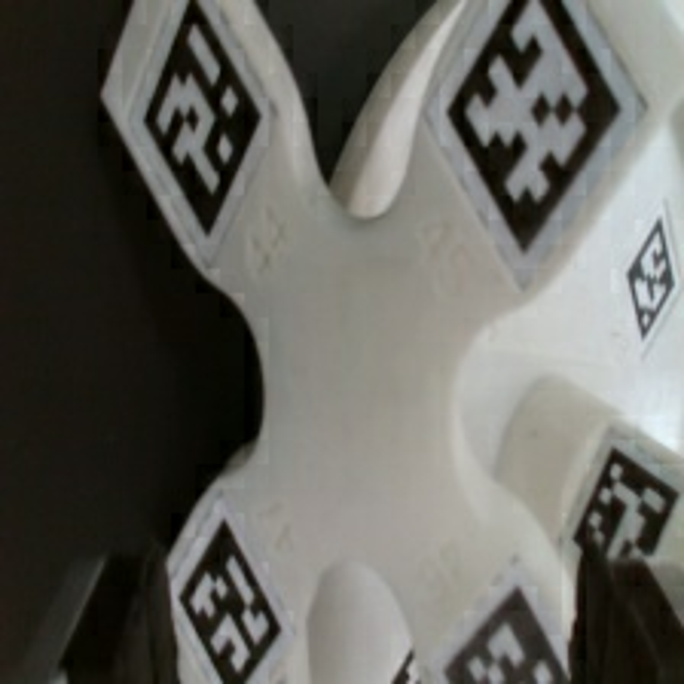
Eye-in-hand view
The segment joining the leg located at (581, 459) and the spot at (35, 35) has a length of 15.5cm.
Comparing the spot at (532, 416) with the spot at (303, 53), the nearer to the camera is the spot at (303, 53).
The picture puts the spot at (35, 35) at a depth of 10.7cm.
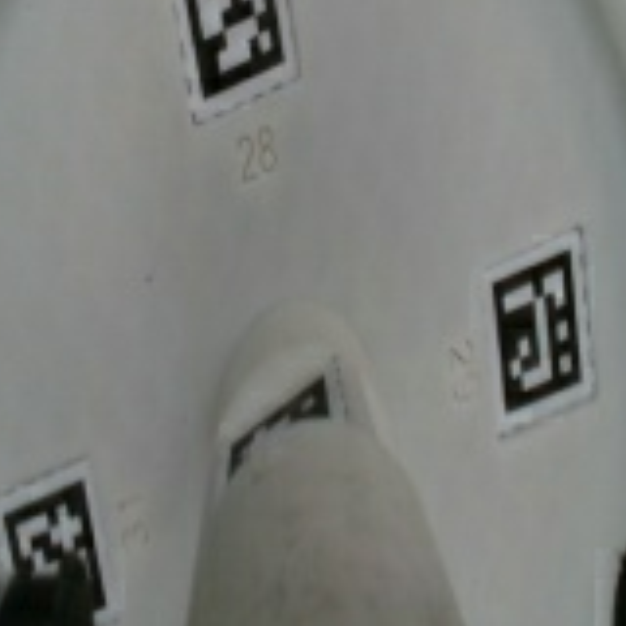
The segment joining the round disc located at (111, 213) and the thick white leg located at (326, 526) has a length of 8.9cm.
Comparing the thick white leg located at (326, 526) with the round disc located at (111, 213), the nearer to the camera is the thick white leg.
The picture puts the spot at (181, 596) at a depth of 15.8cm.
